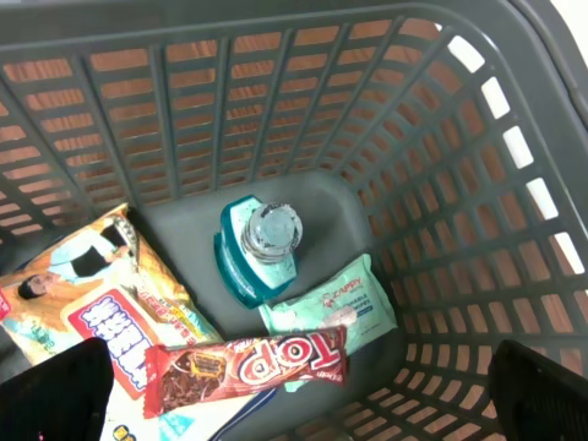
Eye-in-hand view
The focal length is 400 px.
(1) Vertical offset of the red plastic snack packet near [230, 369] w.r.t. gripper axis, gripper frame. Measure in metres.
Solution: 0.178 m down
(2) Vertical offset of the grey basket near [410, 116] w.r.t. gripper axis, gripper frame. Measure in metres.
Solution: 0.007 m up
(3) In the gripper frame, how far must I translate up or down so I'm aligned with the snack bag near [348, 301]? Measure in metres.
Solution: 0.164 m down
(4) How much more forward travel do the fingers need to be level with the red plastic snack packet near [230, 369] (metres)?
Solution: about 0.166 m
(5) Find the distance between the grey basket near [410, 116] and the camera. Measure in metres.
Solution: about 0.317 m
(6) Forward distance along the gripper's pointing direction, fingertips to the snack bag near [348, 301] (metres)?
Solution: about 0.237 m
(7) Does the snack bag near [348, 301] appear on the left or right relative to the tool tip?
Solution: right
